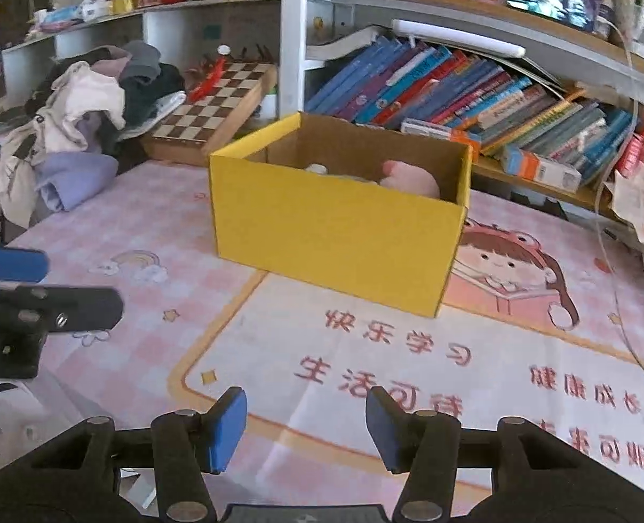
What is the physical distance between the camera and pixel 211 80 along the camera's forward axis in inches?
28.25

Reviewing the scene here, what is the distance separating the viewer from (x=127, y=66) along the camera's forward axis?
2.201 ft

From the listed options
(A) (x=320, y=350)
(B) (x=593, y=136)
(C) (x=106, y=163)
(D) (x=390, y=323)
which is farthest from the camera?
(B) (x=593, y=136)

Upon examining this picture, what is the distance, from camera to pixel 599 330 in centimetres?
37.5

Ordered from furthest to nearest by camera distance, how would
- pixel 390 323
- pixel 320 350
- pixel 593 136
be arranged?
pixel 593 136 → pixel 390 323 → pixel 320 350

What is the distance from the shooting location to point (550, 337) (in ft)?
1.184

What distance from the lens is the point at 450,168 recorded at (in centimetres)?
48.8

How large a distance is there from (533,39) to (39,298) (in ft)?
2.925

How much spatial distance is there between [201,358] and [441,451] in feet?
0.890

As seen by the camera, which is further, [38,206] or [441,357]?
[38,206]

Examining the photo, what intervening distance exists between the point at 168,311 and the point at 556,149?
0.706m

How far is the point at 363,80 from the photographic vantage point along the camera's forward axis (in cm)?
72.6

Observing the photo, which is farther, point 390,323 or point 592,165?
point 592,165

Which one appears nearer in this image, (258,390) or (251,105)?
(258,390)

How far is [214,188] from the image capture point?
38.1cm

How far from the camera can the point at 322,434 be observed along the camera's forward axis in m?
0.261

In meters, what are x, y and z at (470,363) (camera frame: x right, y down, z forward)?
(0.132, 0.087, 0.326)

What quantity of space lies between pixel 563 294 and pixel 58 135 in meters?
0.802

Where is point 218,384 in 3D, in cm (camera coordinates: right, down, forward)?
(-8.0, 9.4, 29.0)

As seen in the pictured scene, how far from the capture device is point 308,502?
0.711ft

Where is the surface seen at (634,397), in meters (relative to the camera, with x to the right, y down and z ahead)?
(0.319, 0.125, 0.293)

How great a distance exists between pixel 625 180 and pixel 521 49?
0.299 meters

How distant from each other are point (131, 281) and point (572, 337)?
1.560 feet
